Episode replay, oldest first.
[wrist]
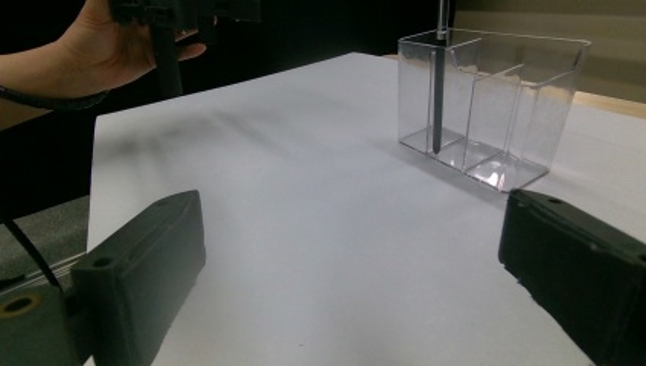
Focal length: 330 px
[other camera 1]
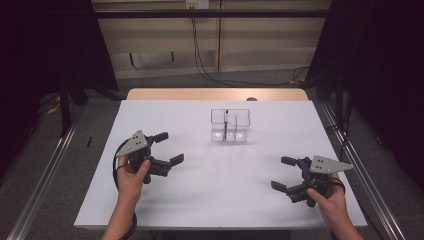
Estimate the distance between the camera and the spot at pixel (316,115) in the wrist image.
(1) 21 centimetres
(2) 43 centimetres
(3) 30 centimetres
(2)
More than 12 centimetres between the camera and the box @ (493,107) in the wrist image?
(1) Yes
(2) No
(1)
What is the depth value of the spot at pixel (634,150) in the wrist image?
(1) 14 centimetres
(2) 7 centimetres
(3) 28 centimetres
(3)
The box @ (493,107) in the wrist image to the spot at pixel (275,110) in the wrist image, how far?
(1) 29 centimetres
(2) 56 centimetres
(1)
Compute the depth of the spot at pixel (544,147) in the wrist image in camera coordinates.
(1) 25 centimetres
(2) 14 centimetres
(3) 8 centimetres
(1)
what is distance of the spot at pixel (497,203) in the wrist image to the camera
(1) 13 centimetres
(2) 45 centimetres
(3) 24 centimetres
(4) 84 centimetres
(3)
